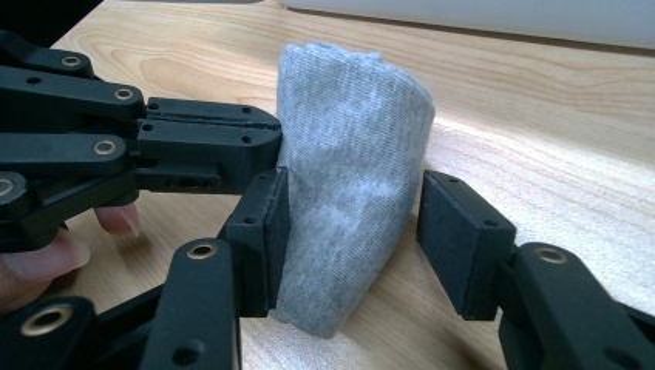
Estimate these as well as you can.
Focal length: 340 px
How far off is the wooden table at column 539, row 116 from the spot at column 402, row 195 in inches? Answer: around 2.7 inches
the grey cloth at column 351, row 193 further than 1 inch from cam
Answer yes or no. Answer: yes
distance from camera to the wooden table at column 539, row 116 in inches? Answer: around 4.6 inches
